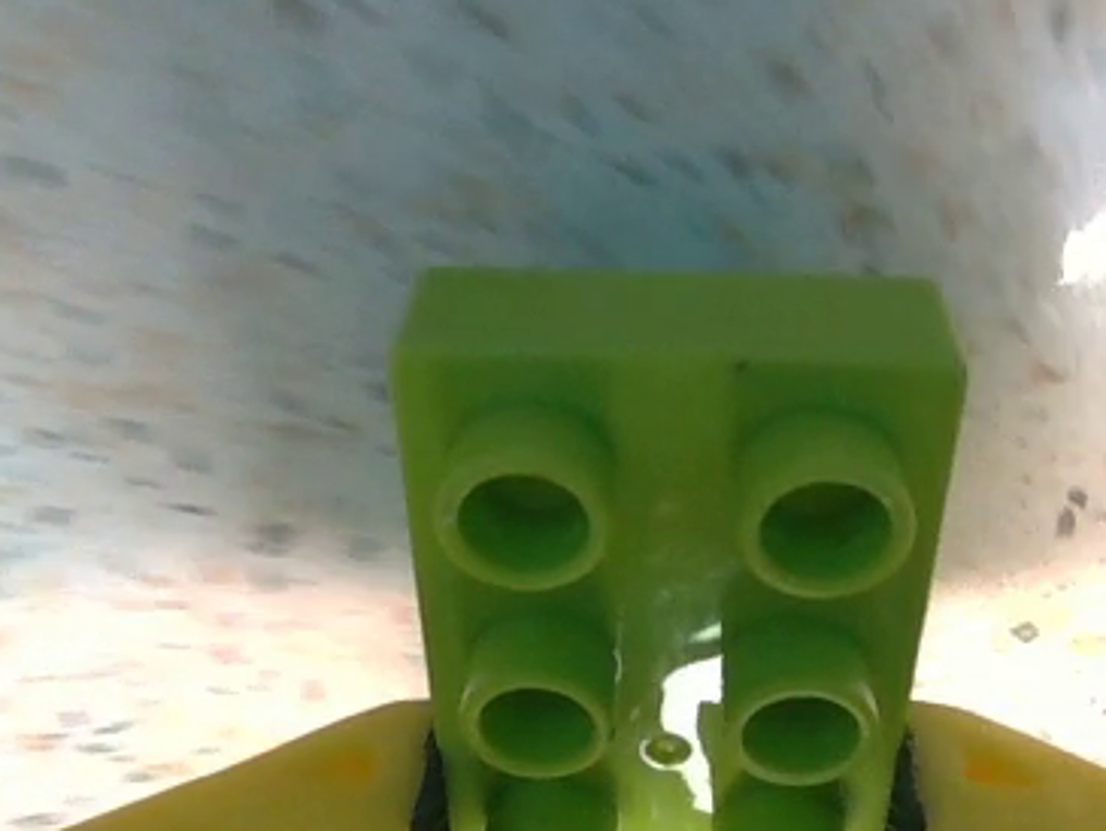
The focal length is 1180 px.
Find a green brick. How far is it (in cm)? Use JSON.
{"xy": [674, 477], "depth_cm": 6.6}
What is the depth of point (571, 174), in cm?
8.8
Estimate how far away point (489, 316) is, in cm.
6.6
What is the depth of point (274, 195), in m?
0.091
